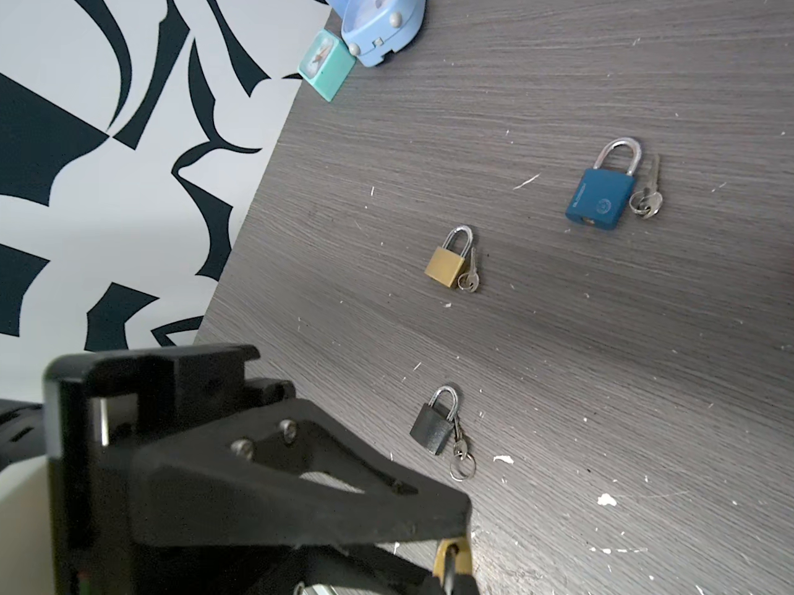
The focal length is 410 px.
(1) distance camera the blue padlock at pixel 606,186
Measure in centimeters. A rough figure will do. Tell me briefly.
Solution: 30 cm from the camera.
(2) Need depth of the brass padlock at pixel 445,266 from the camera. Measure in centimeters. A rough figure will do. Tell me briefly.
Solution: I'd say 37 cm.
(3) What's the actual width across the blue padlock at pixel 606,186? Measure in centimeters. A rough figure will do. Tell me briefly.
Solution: Approximately 4 cm.
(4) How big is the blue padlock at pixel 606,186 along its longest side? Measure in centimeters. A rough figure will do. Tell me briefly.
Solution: Maybe 7 cm.
